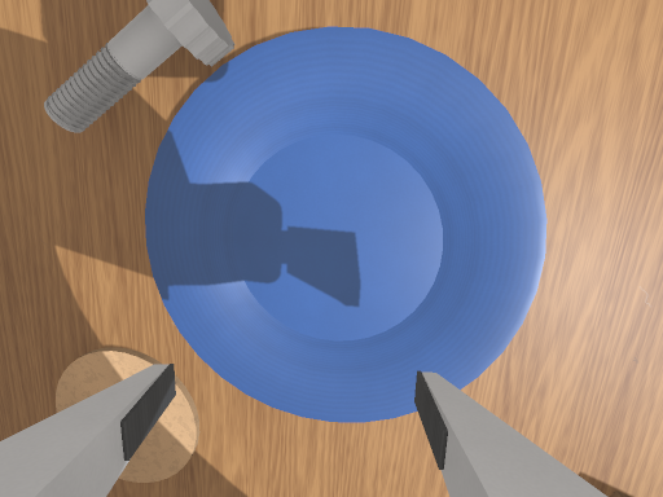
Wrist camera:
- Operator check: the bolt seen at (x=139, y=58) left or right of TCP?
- My answer: left.
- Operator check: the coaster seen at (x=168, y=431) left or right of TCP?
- My answer: left.
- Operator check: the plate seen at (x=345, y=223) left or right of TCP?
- My answer: right.
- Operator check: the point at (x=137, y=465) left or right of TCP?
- My answer: left.
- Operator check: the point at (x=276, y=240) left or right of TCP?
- My answer: left.
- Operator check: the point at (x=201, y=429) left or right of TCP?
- My answer: left.
